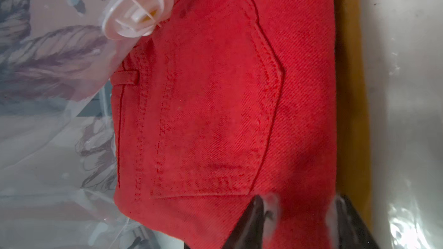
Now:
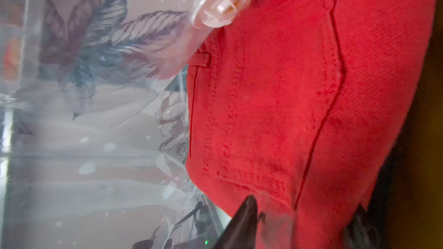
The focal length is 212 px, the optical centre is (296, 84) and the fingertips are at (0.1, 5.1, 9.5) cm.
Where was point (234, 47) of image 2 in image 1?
[164, 60]
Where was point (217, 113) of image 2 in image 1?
[147, 131]
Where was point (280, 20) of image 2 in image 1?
[208, 30]
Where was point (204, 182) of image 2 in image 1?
[137, 209]
